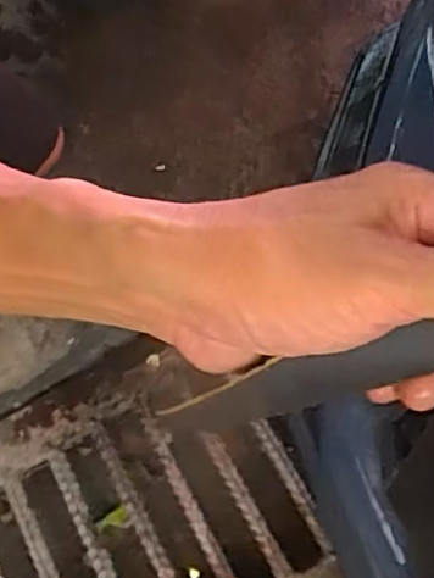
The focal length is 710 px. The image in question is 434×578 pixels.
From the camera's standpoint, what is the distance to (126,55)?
84.9 centimetres

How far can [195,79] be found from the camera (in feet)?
2.755

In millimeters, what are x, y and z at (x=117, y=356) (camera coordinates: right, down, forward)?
(-109, 70, 801)

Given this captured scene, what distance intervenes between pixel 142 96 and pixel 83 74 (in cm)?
8.0

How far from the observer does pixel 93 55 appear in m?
0.845

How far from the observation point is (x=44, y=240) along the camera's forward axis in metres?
0.268

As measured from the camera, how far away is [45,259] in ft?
0.891

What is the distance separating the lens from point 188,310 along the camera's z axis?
25.3 cm

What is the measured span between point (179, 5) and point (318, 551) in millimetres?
630

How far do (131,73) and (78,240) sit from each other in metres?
0.635

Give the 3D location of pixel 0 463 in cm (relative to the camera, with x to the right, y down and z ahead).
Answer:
(-22.2, 17.3, 76.4)

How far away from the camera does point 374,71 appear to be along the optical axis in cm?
68.4

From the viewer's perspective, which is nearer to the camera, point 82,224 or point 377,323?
point 377,323

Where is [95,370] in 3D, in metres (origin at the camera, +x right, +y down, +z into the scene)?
(-0.133, 0.084, 0.799)

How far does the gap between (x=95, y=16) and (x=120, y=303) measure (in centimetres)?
69.3

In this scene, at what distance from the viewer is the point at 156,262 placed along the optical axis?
0.803 ft

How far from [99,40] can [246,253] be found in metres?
0.704

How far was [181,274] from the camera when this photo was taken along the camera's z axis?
24.2cm

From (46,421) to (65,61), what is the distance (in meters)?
0.419
